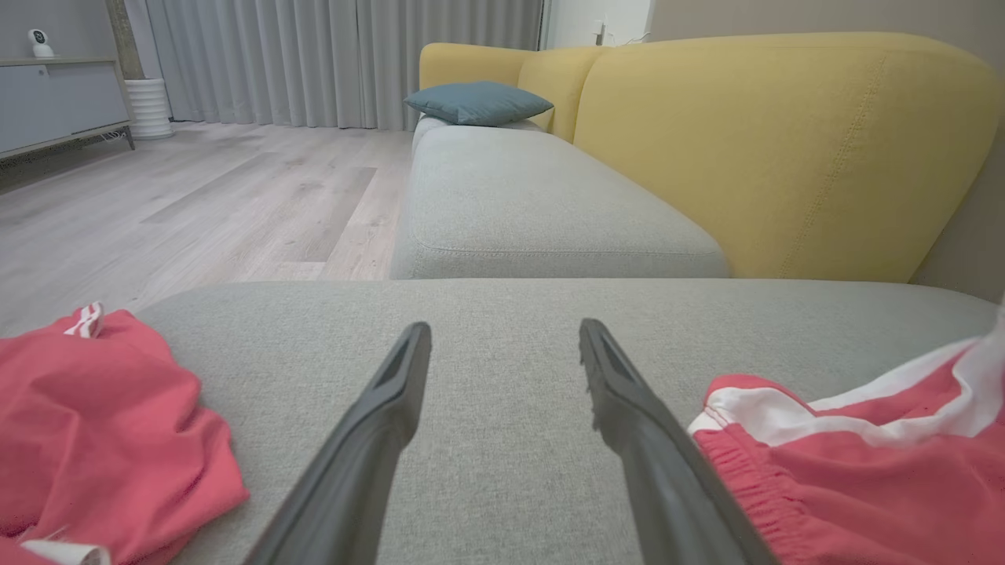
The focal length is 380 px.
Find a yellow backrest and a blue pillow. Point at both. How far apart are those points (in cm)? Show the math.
Yellow backrest: pixel (807, 138), depth ≈ 55.1 cm
Blue pillow: pixel (483, 103), depth ≈ 151.7 cm
Offset across the image ≈ 75.8 cm
Depth offset = 151.7 - 55.1 = 96.6 cm
Total distance = √(offset across the image² + depth offset²) = √(75.8² + 96.6²) = 122.8 cm
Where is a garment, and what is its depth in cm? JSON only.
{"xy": [120, 473], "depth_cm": 16.8}
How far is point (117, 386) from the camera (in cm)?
18.6
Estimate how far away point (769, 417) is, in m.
0.18
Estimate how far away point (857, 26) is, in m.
0.75
